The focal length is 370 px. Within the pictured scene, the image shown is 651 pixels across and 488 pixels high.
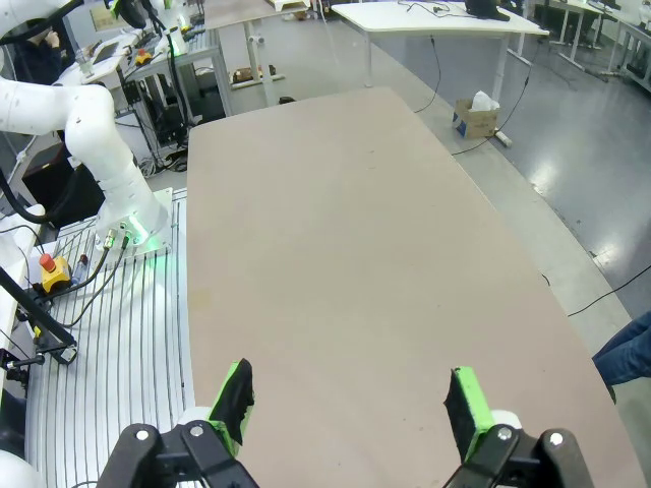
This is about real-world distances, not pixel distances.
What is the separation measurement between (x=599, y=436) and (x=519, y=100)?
311.1 cm

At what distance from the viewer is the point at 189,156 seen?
2.863 feet

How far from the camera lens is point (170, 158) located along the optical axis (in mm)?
2399

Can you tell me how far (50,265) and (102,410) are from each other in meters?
0.425

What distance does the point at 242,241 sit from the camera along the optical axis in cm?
66.8

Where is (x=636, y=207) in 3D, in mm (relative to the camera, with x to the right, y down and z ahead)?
(2107, -331, 1782)

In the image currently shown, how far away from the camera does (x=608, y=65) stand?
3.311 m

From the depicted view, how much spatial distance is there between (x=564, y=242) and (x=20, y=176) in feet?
16.170

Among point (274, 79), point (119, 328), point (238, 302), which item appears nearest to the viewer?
point (238, 302)

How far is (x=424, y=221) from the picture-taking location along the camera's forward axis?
2.162ft

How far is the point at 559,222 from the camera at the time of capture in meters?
1.769

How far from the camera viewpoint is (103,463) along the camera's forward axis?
1.759ft

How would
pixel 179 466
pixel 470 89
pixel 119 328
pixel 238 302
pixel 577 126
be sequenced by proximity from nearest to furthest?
pixel 179 466 < pixel 238 302 < pixel 119 328 < pixel 577 126 < pixel 470 89

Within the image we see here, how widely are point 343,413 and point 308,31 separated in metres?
4.914

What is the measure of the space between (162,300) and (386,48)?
3.786 m

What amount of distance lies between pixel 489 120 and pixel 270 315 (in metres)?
2.270

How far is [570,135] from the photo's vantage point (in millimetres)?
2302

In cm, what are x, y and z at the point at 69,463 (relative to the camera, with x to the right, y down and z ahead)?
(-52.3, 42.4, 52.7)

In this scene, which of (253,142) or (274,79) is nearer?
(253,142)

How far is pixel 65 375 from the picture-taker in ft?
2.156

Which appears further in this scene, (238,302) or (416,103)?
(416,103)

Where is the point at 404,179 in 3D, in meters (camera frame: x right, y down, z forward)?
(0.168, -0.162, 0.737)

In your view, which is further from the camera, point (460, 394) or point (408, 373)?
point (408, 373)
